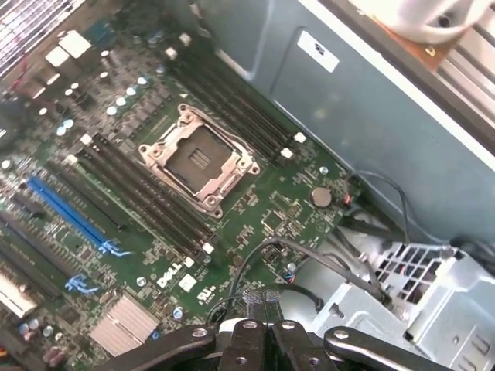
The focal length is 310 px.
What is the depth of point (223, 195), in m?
0.288
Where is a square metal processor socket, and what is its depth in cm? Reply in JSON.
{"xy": [197, 158], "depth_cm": 29.3}
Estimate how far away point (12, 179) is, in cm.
27.6
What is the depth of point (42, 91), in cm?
27.4
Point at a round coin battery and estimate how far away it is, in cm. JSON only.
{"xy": [321, 195], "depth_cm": 29.8}
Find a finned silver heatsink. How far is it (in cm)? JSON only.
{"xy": [124, 325], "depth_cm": 26.3}
